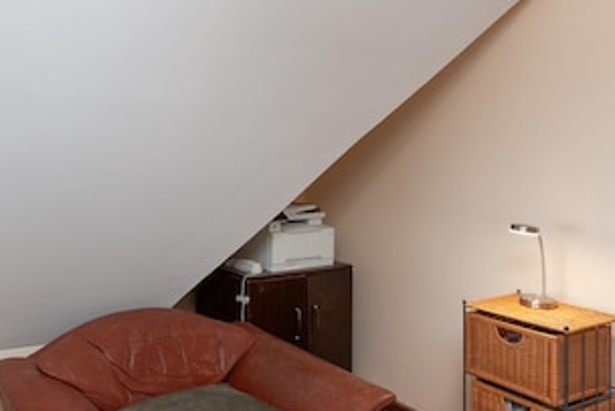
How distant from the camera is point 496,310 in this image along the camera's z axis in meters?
2.61

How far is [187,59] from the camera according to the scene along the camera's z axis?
6.57ft

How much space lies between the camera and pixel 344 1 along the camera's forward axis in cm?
215

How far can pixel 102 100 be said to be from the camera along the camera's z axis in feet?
6.40

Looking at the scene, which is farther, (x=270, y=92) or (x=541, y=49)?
(x=541, y=49)

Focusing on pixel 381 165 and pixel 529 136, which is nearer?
pixel 529 136

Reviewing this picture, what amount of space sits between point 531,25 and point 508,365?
136 centimetres

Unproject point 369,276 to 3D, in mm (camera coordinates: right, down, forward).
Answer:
(317, 383, 3714)

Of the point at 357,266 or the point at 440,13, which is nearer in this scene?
the point at 440,13

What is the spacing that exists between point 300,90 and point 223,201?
0.58 m

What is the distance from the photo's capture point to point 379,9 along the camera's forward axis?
227cm

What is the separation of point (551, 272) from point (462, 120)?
79 centimetres

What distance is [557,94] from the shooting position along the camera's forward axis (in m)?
2.77

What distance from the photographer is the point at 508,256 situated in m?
2.99

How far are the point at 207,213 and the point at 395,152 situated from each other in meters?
1.26

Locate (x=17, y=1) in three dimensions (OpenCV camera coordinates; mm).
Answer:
(-747, -529, 1585)

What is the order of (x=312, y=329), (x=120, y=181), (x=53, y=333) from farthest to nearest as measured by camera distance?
(x=312, y=329)
(x=53, y=333)
(x=120, y=181)

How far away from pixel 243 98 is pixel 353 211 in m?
1.69

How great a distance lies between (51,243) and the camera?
94.0 inches

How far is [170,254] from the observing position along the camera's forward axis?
2.80 m

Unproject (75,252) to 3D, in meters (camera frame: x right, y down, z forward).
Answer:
(-0.92, 0.18, 2.49)

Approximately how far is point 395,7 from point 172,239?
4.14ft

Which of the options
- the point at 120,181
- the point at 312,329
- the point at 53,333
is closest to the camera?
the point at 120,181
